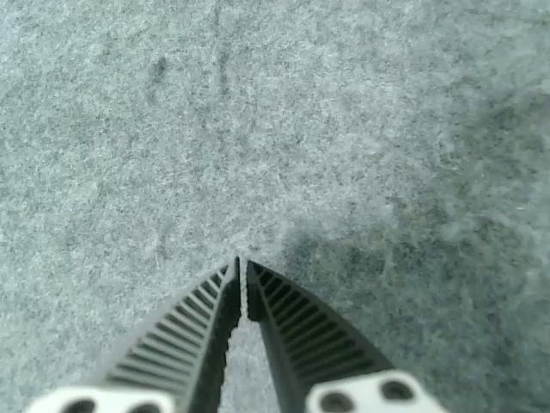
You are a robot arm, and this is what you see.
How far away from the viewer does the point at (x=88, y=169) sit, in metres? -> roughly 0.177 metres
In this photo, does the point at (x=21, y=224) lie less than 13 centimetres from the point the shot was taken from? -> no
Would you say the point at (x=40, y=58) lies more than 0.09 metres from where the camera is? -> yes
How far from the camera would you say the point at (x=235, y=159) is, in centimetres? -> roughly 16.5 centimetres
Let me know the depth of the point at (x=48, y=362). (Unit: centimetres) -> roughly 15.7 centimetres
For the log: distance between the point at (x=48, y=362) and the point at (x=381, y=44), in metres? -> roughly 0.190 metres
